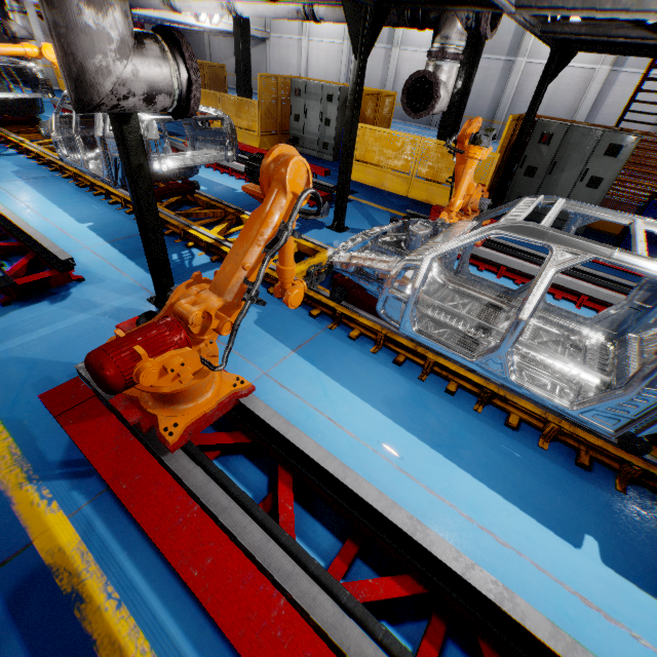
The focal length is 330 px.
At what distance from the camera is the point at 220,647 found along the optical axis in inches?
74.5

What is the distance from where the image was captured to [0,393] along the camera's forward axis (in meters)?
3.03

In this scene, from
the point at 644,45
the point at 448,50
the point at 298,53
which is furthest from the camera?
the point at 298,53

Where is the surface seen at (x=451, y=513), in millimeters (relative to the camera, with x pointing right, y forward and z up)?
(977, 2617, -1476)

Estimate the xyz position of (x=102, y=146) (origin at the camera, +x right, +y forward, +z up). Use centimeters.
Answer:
(-390, 566, 314)

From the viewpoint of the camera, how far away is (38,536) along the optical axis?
221 cm

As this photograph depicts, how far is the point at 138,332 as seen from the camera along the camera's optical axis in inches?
81.4

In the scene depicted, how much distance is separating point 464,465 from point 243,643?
7.19 ft

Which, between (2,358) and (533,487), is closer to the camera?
(533,487)

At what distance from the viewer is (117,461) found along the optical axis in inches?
80.7

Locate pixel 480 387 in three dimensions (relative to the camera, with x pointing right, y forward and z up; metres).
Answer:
(1.69, 3.63, -0.65)

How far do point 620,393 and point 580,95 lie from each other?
907 inches

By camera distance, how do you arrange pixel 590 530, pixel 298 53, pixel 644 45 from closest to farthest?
1. pixel 590 530
2. pixel 644 45
3. pixel 298 53

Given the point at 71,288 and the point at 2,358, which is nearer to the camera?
the point at 2,358

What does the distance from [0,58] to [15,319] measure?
36.4 ft

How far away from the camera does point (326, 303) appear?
14.3 feet

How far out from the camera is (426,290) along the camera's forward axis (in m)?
4.56

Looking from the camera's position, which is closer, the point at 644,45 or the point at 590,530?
the point at 590,530

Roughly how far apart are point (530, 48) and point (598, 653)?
2541 cm

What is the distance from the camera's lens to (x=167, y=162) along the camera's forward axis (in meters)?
5.29

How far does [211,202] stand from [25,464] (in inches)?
219

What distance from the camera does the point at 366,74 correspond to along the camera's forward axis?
2370 centimetres

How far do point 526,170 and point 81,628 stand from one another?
430 inches
